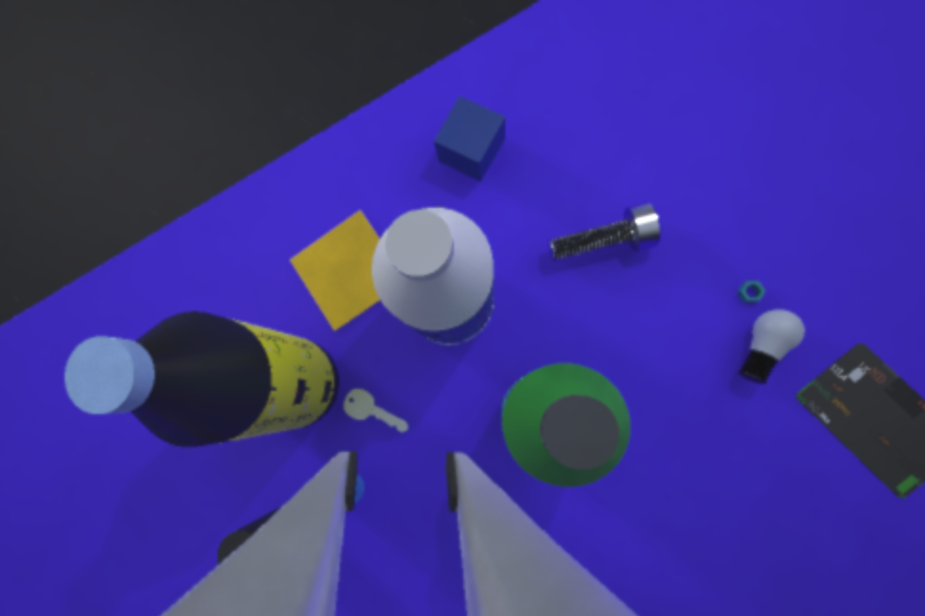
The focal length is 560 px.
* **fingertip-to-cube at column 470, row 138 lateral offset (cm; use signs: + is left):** -4.6
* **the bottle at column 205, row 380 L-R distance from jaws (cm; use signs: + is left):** 8.8
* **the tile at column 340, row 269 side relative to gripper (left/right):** left
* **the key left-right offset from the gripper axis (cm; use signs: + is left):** 2.3
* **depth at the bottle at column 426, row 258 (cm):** 25.0
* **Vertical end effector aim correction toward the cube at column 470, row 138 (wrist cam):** up
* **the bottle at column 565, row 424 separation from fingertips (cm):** 11.4
